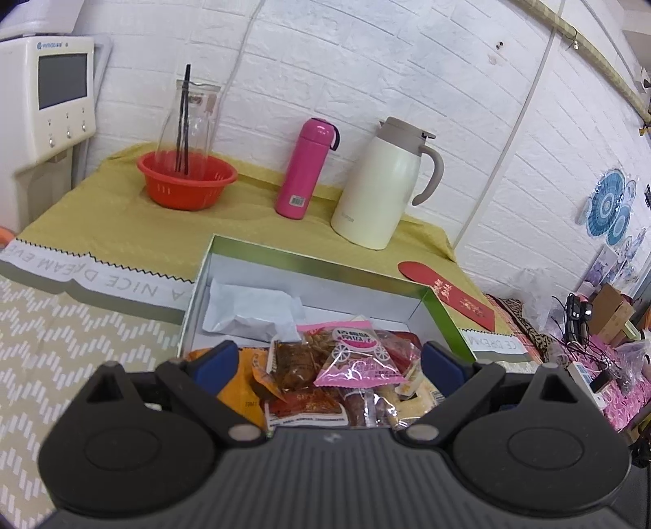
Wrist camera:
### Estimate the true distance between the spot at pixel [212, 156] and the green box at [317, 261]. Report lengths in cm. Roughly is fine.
They're about 37 cm apart.

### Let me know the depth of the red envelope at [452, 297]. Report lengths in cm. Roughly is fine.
The camera is 56 cm from the red envelope at [452, 297].

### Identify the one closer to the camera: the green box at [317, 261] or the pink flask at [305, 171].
Pretty sure it's the green box.

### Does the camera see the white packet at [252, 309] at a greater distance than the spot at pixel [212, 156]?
No

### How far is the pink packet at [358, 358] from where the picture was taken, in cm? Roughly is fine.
The camera is 25 cm from the pink packet at [358, 358].

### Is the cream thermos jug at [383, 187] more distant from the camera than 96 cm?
No

